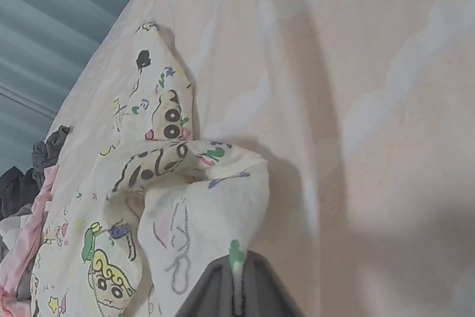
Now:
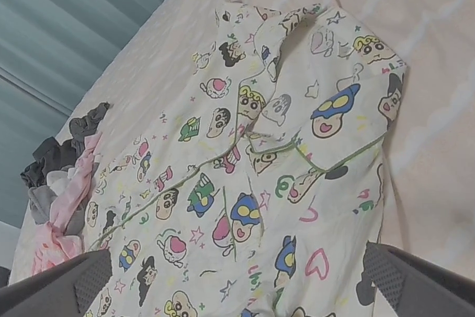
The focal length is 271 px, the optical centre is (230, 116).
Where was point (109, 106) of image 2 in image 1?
[68, 130]
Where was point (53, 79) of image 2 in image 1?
[36, 82]
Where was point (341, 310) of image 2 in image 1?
out of view
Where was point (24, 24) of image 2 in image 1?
out of view
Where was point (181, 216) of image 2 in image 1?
out of view
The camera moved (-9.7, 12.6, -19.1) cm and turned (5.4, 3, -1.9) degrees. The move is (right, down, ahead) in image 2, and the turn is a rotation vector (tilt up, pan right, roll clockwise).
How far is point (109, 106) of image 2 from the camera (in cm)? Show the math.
Match in image 1: (68, 130)
Lens distortion: too large to triangulate
Depth ≈ 90.9 cm
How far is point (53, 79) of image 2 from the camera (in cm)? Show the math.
Match in image 1: (36, 82)
Lens distortion: too large to triangulate
Depth ≈ 157.0 cm
